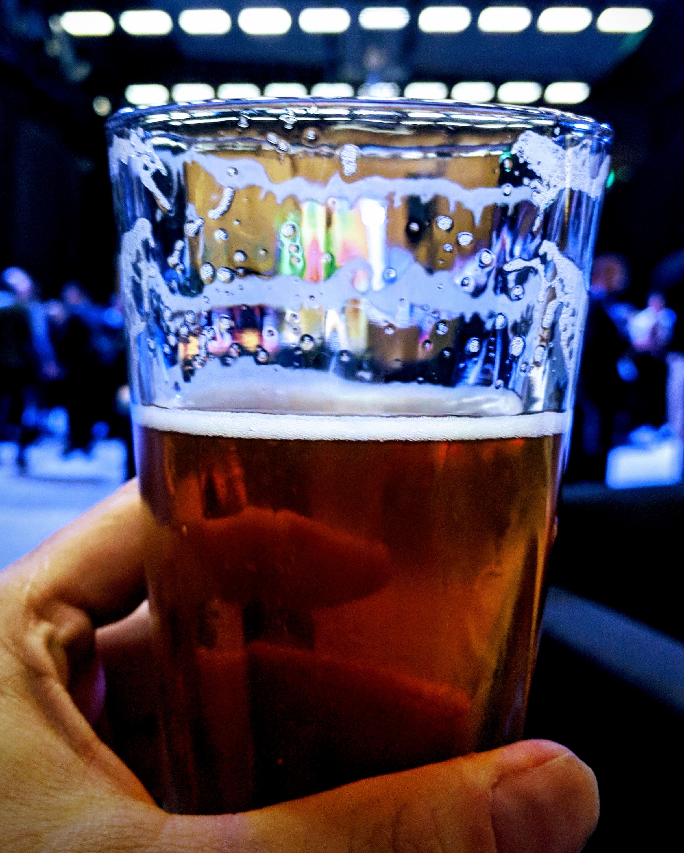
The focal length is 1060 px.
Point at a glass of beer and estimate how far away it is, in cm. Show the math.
Pixel: (348, 421)
Endpoints: (318, 790), (374, 104)
Apparent size = √((374 - 318)² + (790 - 104)²) = 688 px
Real size ≈ 12.6 cm
Depth = focal length · real size / apparent size = 1060 · 12.6 / 688 = 19.4 cm
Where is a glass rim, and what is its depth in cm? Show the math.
Pixel: (368, 114)
Endpoints: (119, 111), (610, 128)
Apparent size = √((610 - 119)² + (128 - 111)²) = 491 px
Real size ≈ 8.7 cm
Depth = focal length · real size / apparent size = 1060 · 8.7 / 491 = 18.8 cm
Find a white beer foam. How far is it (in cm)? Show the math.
Pixel: (350, 425)
Endpoints: (135, 422), (569, 425)
Apparent size = √((569 - 135)² + (425 - 422)²) = 434 px
Real size ≈ 7.6 cm
Depth = focal length · real size / apparent size = 1060 · 7.6 / 434 = 18.6 cm
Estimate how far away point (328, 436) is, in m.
0.183
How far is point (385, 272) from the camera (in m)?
0.198
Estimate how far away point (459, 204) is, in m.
0.195
